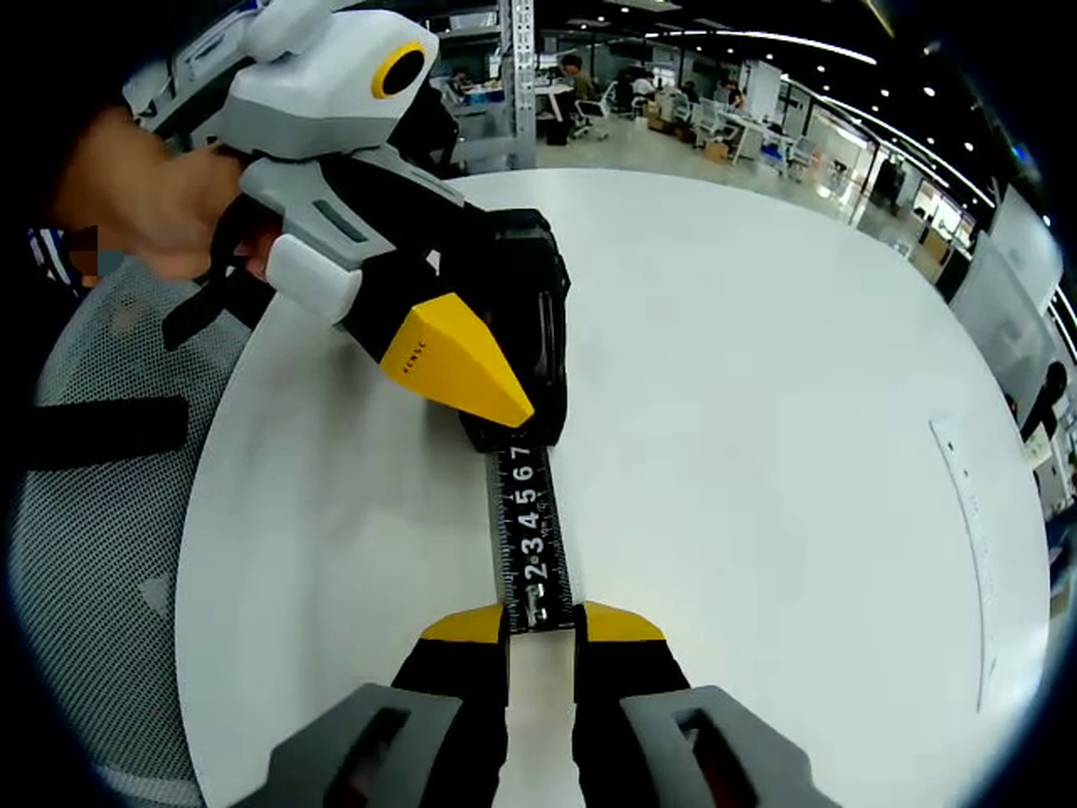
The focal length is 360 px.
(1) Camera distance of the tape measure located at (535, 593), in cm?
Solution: 10.9
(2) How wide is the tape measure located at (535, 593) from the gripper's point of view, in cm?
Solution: 2.2
